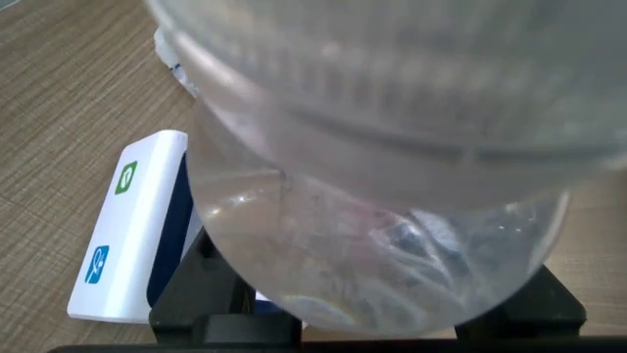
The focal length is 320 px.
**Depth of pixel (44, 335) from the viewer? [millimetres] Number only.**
148

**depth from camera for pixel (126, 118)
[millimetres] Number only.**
193

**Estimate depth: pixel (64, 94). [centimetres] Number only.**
17.2

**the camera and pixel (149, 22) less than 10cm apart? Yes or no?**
No

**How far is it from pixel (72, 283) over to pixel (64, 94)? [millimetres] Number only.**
101

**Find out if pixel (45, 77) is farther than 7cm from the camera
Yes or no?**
Yes

